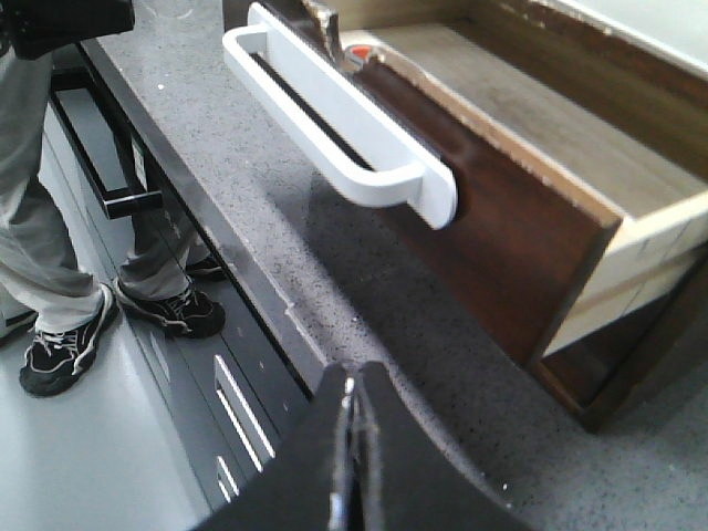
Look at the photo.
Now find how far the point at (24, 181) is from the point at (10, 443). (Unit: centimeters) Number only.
58.9

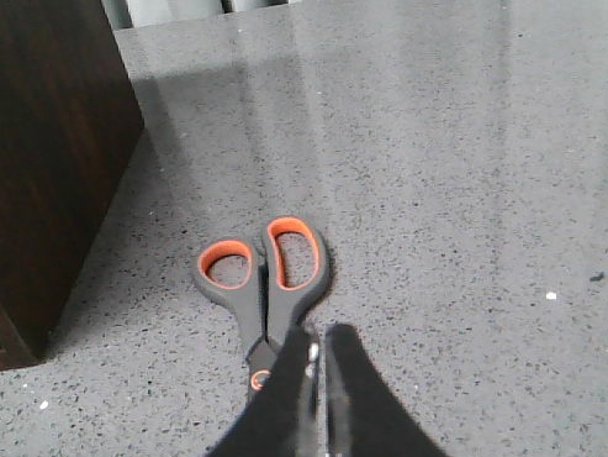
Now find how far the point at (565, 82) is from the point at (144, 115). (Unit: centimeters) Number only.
35.3

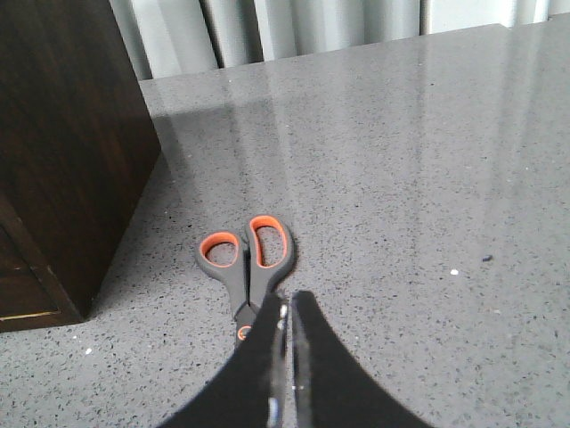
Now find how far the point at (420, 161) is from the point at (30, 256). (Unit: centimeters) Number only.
32.9

